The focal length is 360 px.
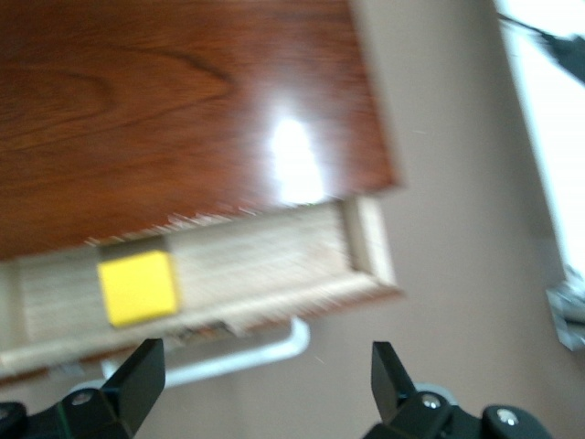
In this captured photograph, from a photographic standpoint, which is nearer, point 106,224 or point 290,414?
point 106,224

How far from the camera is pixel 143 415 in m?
0.130

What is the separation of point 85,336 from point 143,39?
0.239 meters

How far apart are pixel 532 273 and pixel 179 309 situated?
0.505 meters

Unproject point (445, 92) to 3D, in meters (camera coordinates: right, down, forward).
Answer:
(0.231, -0.196, 0.538)

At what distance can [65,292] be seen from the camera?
0.310m

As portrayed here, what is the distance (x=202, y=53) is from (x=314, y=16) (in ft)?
0.310

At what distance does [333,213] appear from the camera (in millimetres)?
356

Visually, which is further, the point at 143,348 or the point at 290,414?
the point at 290,414

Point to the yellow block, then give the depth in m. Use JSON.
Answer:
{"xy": [137, 288], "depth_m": 0.274}

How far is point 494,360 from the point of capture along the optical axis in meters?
0.497

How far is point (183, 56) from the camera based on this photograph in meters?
0.263

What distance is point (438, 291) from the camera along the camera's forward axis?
0.496 metres

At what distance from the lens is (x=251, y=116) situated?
266mm

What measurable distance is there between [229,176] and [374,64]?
0.375 meters

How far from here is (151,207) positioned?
247mm

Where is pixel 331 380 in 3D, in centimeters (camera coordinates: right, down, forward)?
(4.7, 20.6, 45.7)

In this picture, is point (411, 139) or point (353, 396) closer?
point (353, 396)
